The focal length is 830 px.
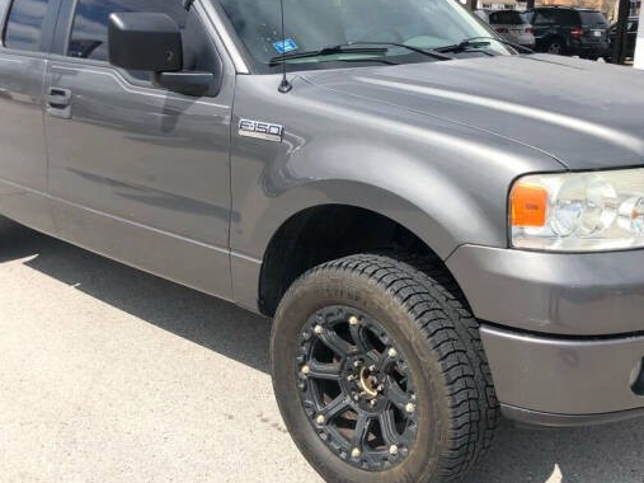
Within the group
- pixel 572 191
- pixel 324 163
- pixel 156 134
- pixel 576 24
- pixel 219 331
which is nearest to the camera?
pixel 572 191

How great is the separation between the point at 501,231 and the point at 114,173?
6.38 feet

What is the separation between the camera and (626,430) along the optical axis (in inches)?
135

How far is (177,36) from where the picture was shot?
3.12m

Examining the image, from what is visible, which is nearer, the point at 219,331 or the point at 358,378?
the point at 358,378

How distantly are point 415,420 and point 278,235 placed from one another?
86 centimetres

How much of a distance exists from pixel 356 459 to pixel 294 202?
92 cm

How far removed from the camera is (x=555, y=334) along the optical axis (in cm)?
236

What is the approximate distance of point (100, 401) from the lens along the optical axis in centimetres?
366

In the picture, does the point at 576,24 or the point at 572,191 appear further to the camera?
the point at 576,24

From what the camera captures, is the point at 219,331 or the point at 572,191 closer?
the point at 572,191

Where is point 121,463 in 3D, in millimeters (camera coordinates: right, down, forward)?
(-768, 847, 3185)

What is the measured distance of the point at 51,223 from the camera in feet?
13.8

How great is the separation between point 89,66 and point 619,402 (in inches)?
106

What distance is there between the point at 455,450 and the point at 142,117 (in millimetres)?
1870

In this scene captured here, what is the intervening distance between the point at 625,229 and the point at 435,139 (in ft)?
2.04

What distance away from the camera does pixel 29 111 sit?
161 inches

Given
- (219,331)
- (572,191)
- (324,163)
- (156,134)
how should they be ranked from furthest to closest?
(219,331) → (156,134) → (324,163) → (572,191)

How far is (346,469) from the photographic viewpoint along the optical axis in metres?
2.92

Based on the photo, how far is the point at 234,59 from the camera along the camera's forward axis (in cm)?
316

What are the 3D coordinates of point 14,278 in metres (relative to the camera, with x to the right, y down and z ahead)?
(-1.93, 0.24, 5.22)

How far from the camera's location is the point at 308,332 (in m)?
2.94

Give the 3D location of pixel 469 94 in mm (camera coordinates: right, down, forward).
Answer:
(511, -509, 2853)
